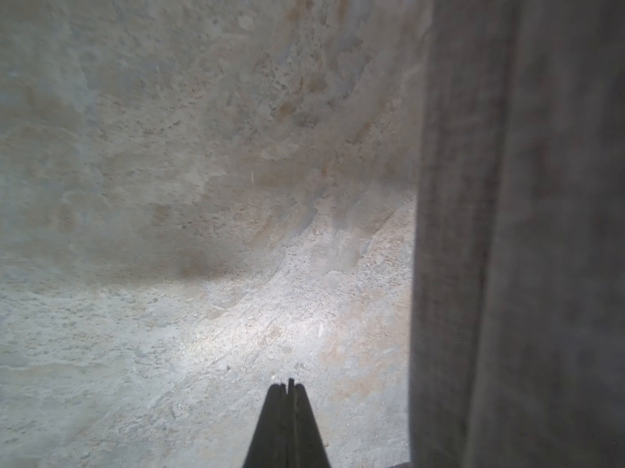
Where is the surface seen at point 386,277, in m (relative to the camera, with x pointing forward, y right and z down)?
(0.155, 0.042, 0.024)

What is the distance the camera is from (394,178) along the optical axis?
140mm

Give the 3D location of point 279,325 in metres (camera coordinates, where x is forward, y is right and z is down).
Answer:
(0.136, -0.018, 0.046)

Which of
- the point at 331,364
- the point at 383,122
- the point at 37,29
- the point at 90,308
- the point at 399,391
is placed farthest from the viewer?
the point at 399,391

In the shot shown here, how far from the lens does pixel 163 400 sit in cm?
12.2

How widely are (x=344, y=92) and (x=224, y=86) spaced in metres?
0.05

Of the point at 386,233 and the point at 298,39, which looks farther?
the point at 386,233

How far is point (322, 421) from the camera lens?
16.4cm

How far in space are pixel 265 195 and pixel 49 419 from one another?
0.14 metres

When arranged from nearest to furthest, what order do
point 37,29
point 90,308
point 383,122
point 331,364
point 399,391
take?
point 37,29 < point 90,308 < point 383,122 < point 331,364 < point 399,391

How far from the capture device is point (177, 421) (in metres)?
0.13

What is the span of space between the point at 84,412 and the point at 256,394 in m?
0.08

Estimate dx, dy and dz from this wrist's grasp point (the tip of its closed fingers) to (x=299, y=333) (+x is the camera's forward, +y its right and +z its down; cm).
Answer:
(4.9, 0.1, -0.3)

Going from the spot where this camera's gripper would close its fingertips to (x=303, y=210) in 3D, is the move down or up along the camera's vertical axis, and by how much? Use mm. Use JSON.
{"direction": "up", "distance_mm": 65}

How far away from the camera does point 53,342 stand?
0.322 feet

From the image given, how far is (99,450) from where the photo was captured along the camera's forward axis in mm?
115

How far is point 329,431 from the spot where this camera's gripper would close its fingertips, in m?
0.10

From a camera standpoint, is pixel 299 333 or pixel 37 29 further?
pixel 299 333

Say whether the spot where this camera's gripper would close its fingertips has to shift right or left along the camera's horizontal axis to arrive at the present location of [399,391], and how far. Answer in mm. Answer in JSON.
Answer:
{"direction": "right", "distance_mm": 68}

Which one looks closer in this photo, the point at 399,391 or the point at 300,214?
the point at 300,214

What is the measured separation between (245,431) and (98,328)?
97 mm

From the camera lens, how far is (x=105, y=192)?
94 mm

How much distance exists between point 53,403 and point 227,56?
6.19 inches

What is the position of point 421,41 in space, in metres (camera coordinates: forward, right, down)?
(0.128, 0.049, -0.082)

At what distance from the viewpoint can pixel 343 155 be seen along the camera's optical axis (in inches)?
5.00

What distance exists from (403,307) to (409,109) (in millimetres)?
105

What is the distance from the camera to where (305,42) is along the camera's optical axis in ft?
0.36
